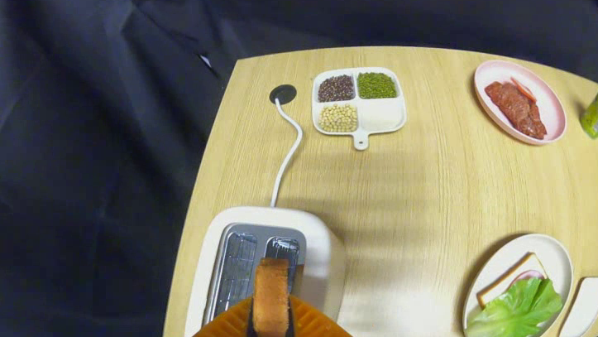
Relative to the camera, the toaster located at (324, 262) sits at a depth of 7.5 inches.
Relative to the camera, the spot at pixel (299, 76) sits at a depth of 21.1 inches.
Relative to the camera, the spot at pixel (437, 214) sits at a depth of 13.5 inches.
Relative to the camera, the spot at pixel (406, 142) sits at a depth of 16.0 inches.
